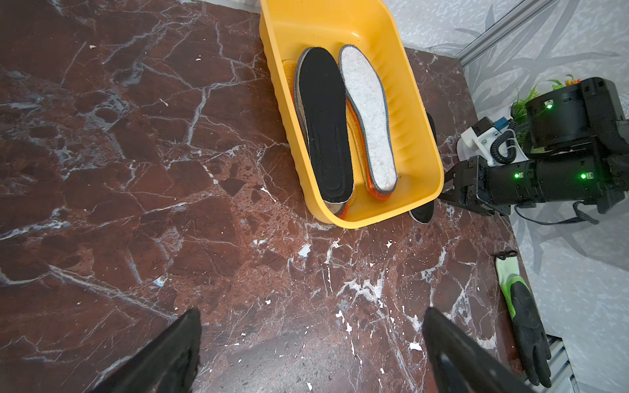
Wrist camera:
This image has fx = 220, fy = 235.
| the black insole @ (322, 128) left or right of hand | right |
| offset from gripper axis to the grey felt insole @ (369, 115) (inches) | 3.8 to the right, then 1.3 up |
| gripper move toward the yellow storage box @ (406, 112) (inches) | 6.7 to the right, then 1.3 up, then 14.2 forward |
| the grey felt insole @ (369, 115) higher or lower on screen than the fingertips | higher |
